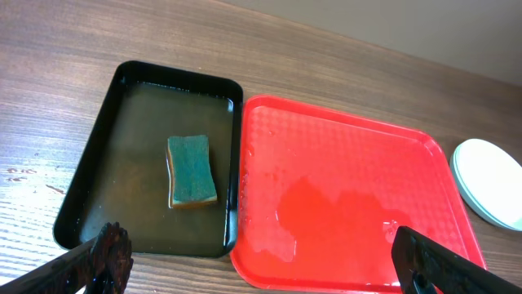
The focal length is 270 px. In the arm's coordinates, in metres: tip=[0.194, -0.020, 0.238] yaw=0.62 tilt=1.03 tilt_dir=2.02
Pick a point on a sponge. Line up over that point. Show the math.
Sponge: pixel (191, 170)
Going straight down, the gripper lands at: (200, 287)
Offset right in the picture ≈ -0.030 m
Offset up in the picture ≈ 0.131 m
Picture right, in the arm's axes = (cos(yaw), sin(yaw)) = (cos(0.62), sin(0.62)) = (0.814, 0.581)
Picture up, in the arm's axes = (-sin(yaw), cos(yaw)) = (-0.581, 0.814)
Move = offset right × picture right + offset up × picture up = -0.030 × (0.814, 0.581) + 0.131 × (-0.581, 0.814) = (-0.101, 0.089) m
Goal = tip + move = (0.194, -0.020) + (-0.101, 0.089) = (0.093, 0.069) m
Length of the move = √((-0.101)² + 0.089²) = 0.135 m
Lined up before the move (within 0.02 m)? 0.135 ≥ 0.02, so no
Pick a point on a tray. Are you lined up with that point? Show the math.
Tray: pixel (105, 147)
Going straight down, the gripper lands at: (200, 287)
Offset right in the picture ≈ -0.144 m
Offset up in the picture ≈ 0.161 m
Picture right, in the arm's axes = (cos(yaw), sin(yaw)) = (cos(0.62), sin(0.62)) = (0.814, 0.581)
Picture up, in the arm's axes = (-sin(yaw), cos(yaw)) = (-0.581, 0.814)
Move = offset right × picture right + offset up × picture up = -0.144 × (0.814, 0.581) + 0.161 × (-0.581, 0.814) = (-0.211, 0.047) m
Goal = tip + move = (0.194, -0.020) + (-0.211, 0.047) = (-0.017, 0.027) m
Length of the move = √((-0.211)² + 0.047²) = 0.216 m
Lined up (within 0.02 m)? 0.216 ≥ 0.02, so no
